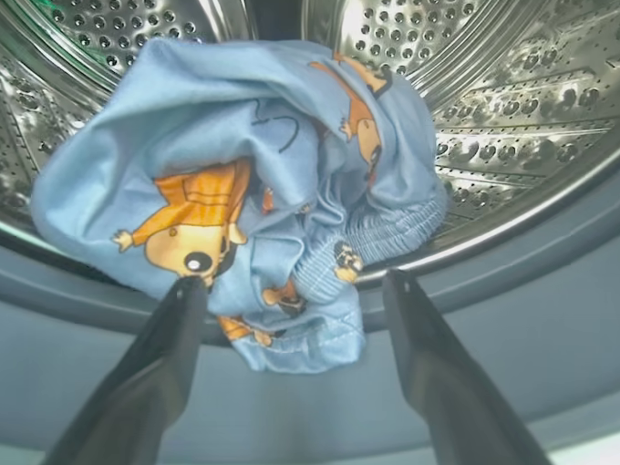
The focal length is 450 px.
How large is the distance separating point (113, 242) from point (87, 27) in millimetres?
342

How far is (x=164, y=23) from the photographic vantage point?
384 millimetres

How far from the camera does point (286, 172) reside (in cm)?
12.5

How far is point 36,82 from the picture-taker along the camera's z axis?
1.162ft

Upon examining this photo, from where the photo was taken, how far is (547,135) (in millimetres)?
316

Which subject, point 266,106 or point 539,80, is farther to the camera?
point 539,80

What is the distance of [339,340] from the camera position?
0.503ft

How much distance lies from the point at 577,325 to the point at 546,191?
0.061 meters

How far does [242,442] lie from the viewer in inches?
5.46

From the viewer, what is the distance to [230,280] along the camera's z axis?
14.3 centimetres

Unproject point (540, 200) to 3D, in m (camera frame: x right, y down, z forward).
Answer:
(0.091, -0.013, 0.175)

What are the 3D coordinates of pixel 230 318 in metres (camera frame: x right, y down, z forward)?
(-0.027, 0.029, 0.152)

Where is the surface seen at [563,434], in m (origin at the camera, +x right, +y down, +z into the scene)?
(0.069, 0.055, 0.124)

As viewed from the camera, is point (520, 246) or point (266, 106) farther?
point (520, 246)

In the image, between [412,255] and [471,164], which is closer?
[412,255]

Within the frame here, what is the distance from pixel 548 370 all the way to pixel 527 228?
58mm

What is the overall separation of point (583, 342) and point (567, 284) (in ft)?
0.069

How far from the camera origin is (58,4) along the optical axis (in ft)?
1.192

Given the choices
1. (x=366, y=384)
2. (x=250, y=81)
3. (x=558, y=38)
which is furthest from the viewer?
(x=558, y=38)

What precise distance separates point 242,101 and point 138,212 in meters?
0.045

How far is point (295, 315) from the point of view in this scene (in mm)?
152

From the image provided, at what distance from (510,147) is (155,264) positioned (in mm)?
293

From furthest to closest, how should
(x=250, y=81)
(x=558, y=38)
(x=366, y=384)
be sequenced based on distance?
1. (x=558, y=38)
2. (x=366, y=384)
3. (x=250, y=81)
